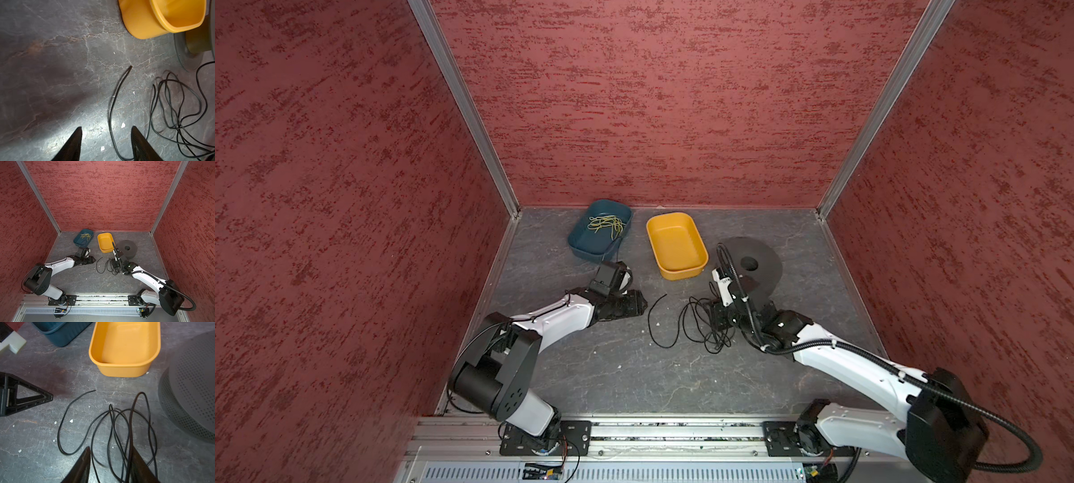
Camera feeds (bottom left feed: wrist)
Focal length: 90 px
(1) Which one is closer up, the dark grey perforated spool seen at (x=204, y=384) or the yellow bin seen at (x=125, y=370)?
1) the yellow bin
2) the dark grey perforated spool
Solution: 2) the dark grey perforated spool
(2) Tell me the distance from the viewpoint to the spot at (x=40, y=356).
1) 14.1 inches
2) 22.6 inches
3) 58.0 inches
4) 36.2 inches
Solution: 1) 14.1 inches
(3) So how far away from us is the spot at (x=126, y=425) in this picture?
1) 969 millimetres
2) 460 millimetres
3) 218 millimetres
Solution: 3) 218 millimetres
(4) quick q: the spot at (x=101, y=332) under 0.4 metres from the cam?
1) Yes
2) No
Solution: 1) Yes
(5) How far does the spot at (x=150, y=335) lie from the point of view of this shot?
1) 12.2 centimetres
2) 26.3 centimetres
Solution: 2) 26.3 centimetres
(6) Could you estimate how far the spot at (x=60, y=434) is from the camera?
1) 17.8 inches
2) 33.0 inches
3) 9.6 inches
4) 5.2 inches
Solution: 3) 9.6 inches
